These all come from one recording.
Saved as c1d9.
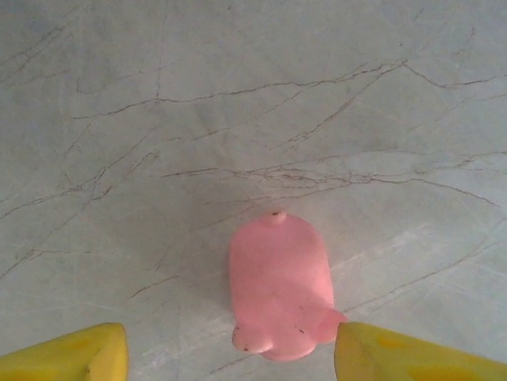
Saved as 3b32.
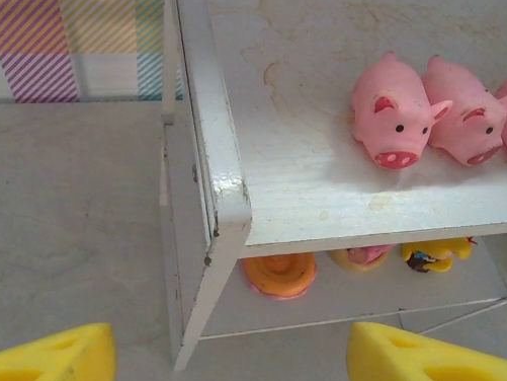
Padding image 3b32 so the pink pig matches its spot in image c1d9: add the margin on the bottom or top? top
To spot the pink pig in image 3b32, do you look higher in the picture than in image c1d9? yes
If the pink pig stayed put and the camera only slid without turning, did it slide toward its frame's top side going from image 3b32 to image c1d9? yes
